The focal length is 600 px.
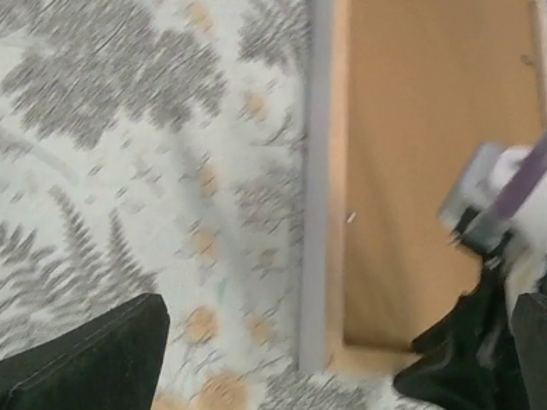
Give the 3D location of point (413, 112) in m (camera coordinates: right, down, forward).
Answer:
(0.108, -0.071, 0.450)

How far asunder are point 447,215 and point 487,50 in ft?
1.207

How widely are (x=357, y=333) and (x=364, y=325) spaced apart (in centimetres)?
1.0

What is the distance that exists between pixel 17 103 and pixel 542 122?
0.513m

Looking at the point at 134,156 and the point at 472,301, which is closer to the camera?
the point at 472,301

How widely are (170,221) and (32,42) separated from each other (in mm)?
102

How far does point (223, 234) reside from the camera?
1.080ft

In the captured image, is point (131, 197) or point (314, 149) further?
point (314, 149)

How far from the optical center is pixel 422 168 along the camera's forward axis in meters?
0.444

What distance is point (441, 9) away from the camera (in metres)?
0.509

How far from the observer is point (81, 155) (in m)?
0.289

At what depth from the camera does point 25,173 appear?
27.1 centimetres

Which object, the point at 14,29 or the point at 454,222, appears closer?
the point at 454,222

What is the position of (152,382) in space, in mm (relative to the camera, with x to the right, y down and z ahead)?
(-27, 41, 140)

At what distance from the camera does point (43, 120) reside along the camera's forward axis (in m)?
0.282

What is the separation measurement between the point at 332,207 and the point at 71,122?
6.19 inches

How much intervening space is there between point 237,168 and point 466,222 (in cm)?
14.6

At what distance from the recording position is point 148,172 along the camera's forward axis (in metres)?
0.308

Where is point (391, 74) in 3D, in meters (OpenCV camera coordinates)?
(0.089, -0.097, 0.442)

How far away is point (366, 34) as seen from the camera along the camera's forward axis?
431 millimetres

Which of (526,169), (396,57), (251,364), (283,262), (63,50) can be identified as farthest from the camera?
(396,57)

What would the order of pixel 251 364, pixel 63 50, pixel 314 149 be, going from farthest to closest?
1. pixel 314 149
2. pixel 251 364
3. pixel 63 50

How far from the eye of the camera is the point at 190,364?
0.982ft
